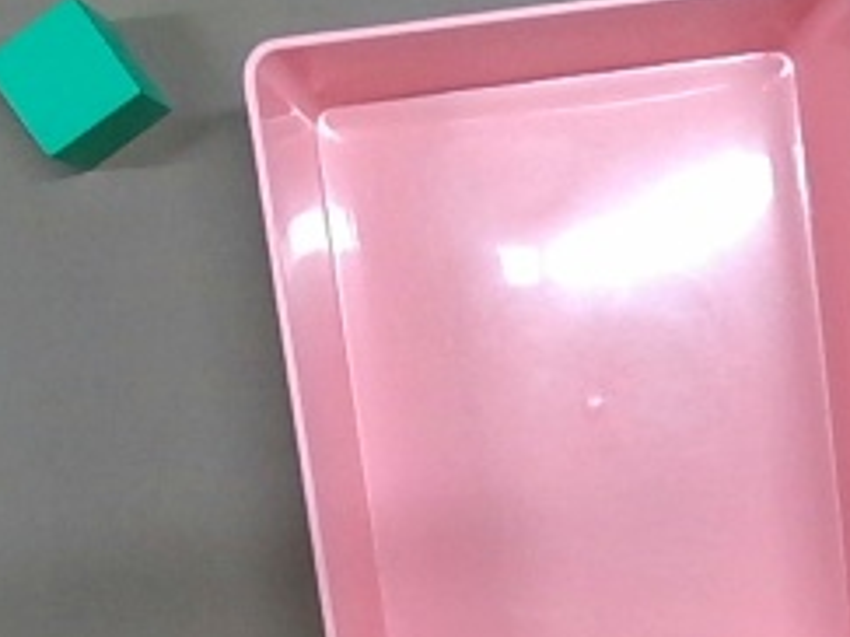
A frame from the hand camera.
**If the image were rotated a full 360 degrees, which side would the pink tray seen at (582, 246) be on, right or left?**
right

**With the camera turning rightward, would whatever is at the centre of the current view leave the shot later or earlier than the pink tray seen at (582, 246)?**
earlier

